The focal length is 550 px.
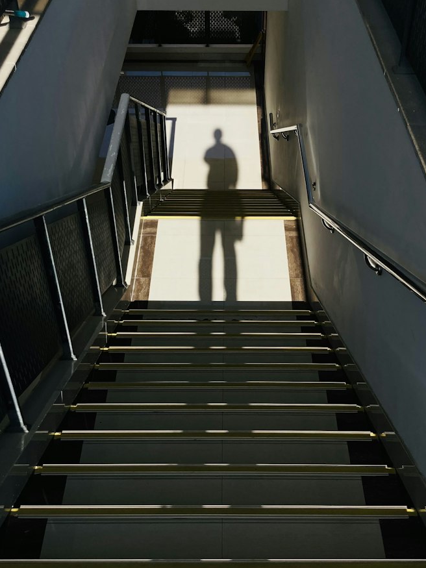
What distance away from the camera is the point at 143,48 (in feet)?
44.2

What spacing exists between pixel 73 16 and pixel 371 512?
4225 millimetres

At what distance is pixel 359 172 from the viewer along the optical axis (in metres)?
3.47

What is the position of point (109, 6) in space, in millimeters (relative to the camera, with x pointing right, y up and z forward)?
(-1094, 2924, 6022)

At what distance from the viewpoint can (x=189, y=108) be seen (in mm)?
12152

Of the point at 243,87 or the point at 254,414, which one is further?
the point at 243,87

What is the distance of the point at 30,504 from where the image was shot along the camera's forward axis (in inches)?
81.7

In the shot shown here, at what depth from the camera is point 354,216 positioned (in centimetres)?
362

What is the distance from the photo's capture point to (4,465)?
6.49 ft

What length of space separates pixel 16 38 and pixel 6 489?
99.8 inches

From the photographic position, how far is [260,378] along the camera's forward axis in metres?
3.32

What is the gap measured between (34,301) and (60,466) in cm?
78

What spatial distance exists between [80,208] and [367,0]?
216cm

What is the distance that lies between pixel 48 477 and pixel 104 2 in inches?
200

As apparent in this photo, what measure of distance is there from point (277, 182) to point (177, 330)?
19.3 ft

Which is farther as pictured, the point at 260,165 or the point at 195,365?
the point at 260,165

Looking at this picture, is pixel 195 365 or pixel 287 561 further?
pixel 195 365

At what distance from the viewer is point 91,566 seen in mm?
1736

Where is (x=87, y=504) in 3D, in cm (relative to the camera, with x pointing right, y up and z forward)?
(-50, -87, 214)

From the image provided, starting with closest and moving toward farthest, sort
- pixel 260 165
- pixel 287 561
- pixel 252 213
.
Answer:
pixel 287 561, pixel 252 213, pixel 260 165

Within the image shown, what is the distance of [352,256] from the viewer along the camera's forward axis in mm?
3553

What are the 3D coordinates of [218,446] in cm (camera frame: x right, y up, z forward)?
(3, -75, 251)

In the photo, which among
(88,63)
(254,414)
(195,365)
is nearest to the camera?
(254,414)
